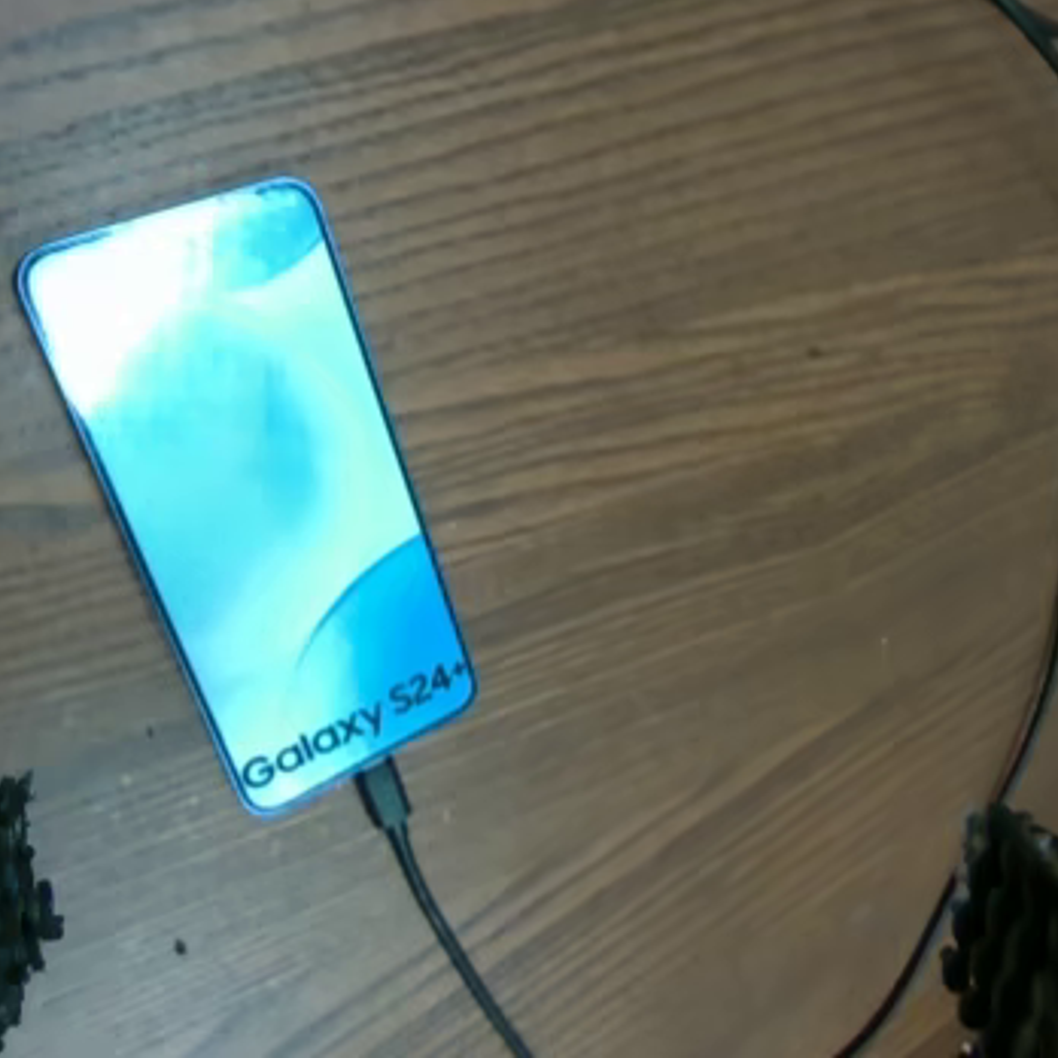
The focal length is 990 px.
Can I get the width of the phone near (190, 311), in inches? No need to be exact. About 3 inches
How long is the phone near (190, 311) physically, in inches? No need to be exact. About 6 inches
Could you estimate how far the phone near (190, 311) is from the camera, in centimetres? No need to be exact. About 24 centimetres
